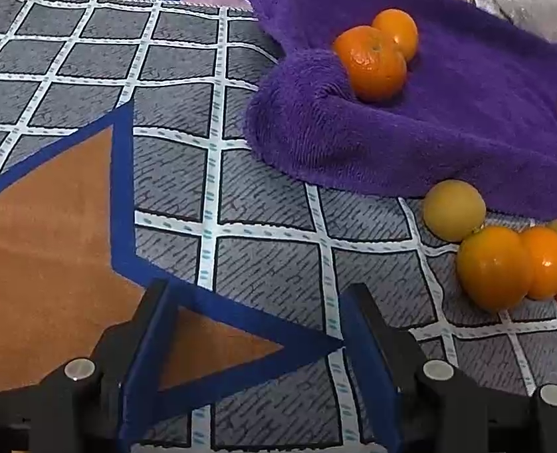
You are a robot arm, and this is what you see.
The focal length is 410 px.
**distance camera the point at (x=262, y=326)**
12.4 cm

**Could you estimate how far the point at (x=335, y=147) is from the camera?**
14.8 cm

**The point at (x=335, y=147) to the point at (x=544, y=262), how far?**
10.5 cm

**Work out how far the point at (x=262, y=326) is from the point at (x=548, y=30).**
46.2 cm

